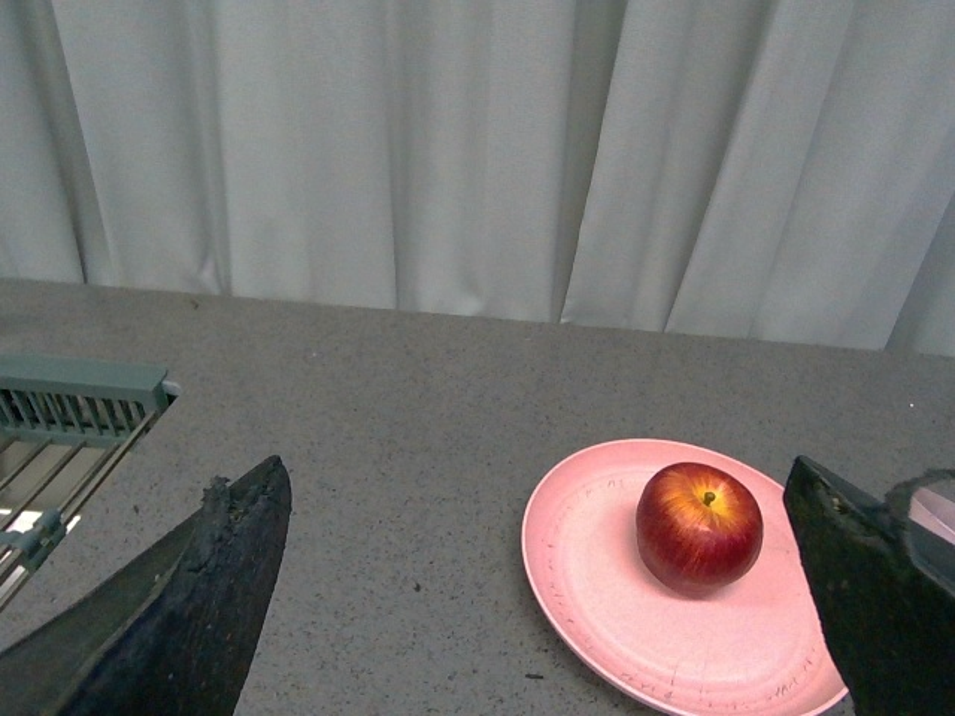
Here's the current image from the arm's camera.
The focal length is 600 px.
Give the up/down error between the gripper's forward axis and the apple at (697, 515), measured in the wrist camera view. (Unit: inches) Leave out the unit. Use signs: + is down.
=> 7.9
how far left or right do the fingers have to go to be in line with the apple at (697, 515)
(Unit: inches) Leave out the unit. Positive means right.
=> 5.1
